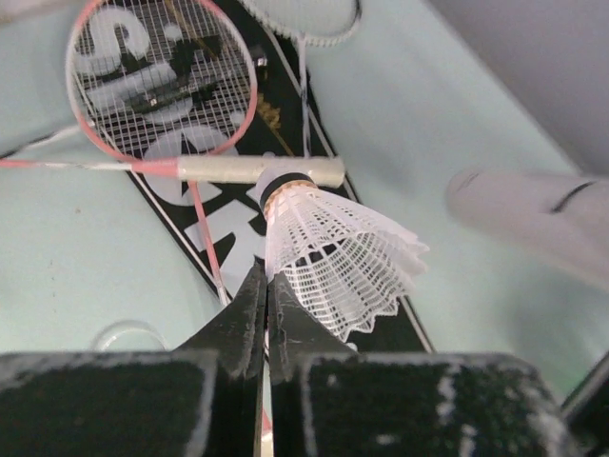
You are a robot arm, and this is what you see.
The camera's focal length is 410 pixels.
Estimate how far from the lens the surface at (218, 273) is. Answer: Estimated at 38.5 cm.
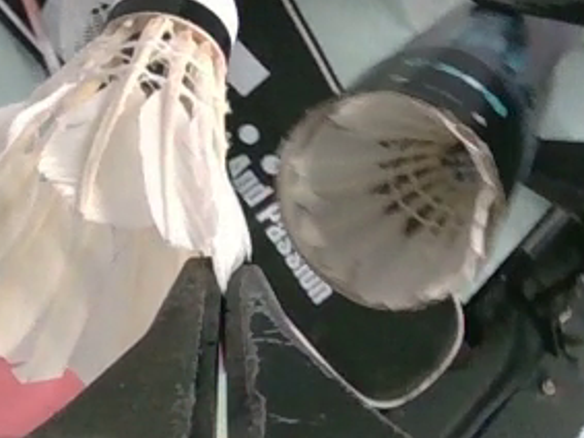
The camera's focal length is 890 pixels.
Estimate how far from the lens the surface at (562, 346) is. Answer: Estimated at 64.8 cm.
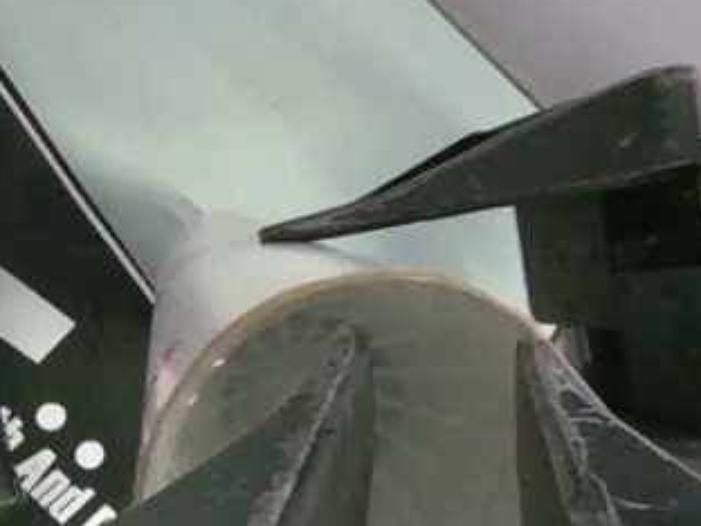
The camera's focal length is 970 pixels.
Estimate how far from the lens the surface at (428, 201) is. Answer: Estimated at 24.3 cm.
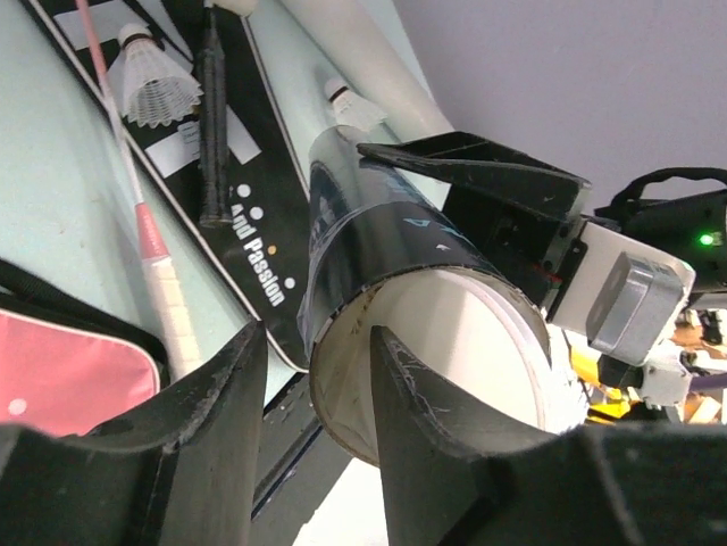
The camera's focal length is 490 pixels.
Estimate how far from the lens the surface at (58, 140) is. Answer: Estimated at 35.9 cm.
